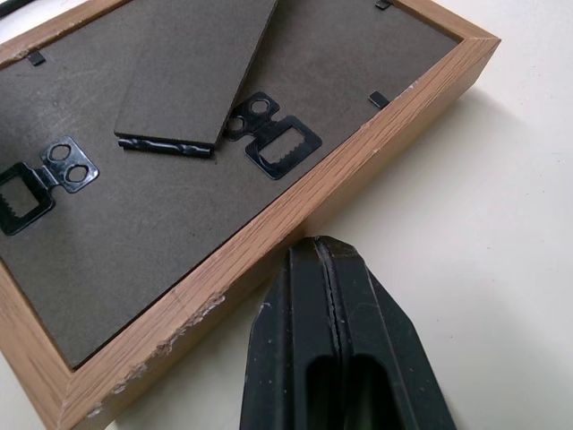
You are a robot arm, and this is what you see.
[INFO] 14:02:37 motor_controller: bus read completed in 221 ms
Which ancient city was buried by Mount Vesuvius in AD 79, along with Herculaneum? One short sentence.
Pompeii was buried by the eruption.
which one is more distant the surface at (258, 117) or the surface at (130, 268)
surface at (258, 117)
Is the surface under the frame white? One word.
Yes
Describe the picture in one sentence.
The back of a wood-edged picture frame with a dark backing and black metal hangers lies on a white surface, with a black gripper in front of it.
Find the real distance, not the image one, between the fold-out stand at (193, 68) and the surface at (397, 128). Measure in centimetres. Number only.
6.6
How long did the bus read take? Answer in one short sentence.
The bus read took 221 ms.
